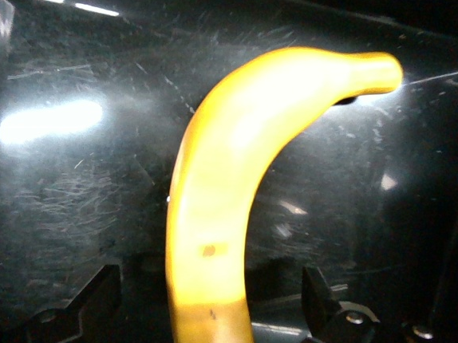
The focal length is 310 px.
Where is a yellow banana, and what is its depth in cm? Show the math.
Position in the image: (268, 100)
Edges: (173, 330), (323, 50)
Size in the image = sqrt((323 - 173)^2 + (330 - 50)^2) = 318 px
True size ≈ 12.7 cm
Distance = focal length * true size / size in the image = 310 * 12.7 / 318 = 12.4 cm
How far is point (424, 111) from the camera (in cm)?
15.7
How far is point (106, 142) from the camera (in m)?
0.15
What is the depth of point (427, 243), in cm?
16.4
